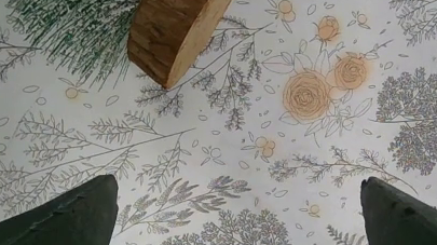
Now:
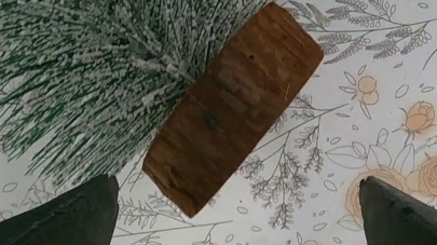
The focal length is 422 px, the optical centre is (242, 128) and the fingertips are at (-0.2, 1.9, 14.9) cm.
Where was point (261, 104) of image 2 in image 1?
out of view
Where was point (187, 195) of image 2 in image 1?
[165, 45]
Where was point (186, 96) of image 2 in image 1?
out of view
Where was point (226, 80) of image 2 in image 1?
out of view
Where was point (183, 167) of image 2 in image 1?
[161, 22]
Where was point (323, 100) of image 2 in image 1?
[254, 21]
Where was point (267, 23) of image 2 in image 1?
out of view
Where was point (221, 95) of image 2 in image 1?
out of view
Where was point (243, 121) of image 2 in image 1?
out of view
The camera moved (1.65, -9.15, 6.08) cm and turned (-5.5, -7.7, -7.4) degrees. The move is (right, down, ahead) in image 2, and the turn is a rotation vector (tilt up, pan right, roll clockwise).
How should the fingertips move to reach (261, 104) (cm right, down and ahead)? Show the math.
Same point in image 1: out of view, so can't triangulate
Estimated depth ≈ 14.4 cm
Right of the camera = (x - centre x) * depth / focal length = (261 - 242) * 14.4 / 422 = 0.6 cm
Down from the camera = (y - centre y) * depth / focal length = (104 - 128) * 14.4 / 422 = -0.8 cm
Offset = (right, down, depth) - fingertips = (0.6, -0.8, 14.4) - (-0.2, 1.9, 14.9) = (0.8, -2.7, -0.5) cm
Between the fingers? no
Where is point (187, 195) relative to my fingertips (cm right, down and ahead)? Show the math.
Same point in image 1: (165, 45)
Lens distortion: small
Without the rotation = (165, 45) rotated by (5.5, 7.7, 7.4) degrees = (235, -2)
Disparity in y = -2 - 195 = -197 px
Pixels from centre = -2 - 128 = -130 px
Depth = (focal length * move down - pixels from centre * move ahead) / disparity = (422 * (-9.15) - (-130) * 6.08) / (-197) = (-3861.3 - (-790.4)) / (-197) = -3070.9 / (-197) = 15.6 cm
Right of the camera = (x - centre x) * depth / focal length = (187 - 242) * 15.6 / 422 = -2.0 cm
Down from the camera = (y - centre y) * depth / focal length = (195 - 128) * 15.6 / 422 = 2.5 cm
Offset = (right, down, depth) - fingertips = (-2.0, 2.5, 15.6) - (-0.2, 1.9, 14.9) = (-1.8, 0.6, 0.7) cm
Between the fingers? yes
